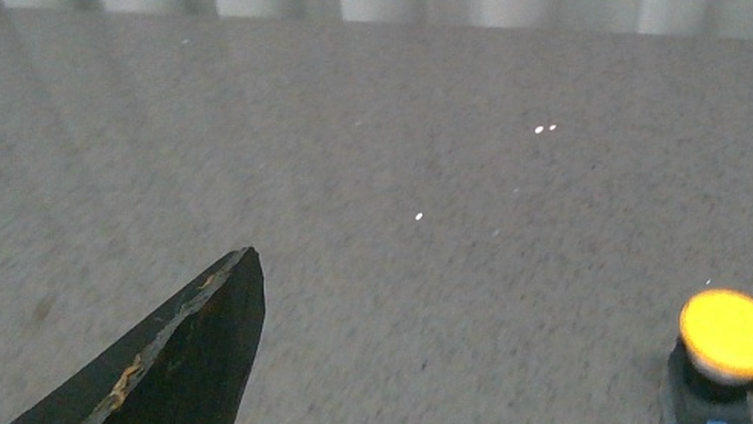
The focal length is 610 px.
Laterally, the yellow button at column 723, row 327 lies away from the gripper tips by 10.1 centimetres to the right.
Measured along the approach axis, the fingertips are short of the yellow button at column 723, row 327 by 9.1 centimetres.
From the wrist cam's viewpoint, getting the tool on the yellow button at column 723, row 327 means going down.
